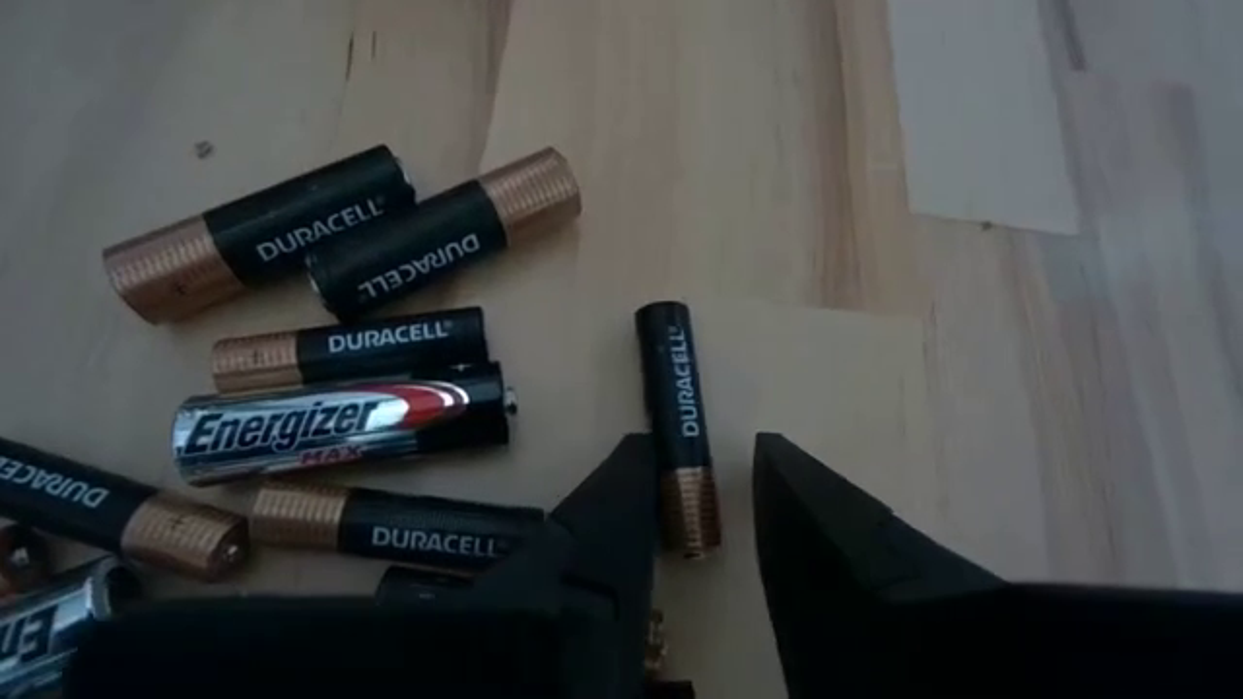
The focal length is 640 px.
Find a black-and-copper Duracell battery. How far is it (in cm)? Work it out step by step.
Pixel: (187, 265)
Opposite edges: (119, 292), (408, 184)
Apparent size = sqrt((408 - 119)^2 + (292 - 184)^2) = 309 px
Actual size ≈ 4.8 cm
Distance from the camera = focal length * actual size / apparent size = 640 * 4.8 / 309 = 9.9 cm
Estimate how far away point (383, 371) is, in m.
0.103
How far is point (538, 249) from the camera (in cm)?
12.3
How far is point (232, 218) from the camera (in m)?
0.104
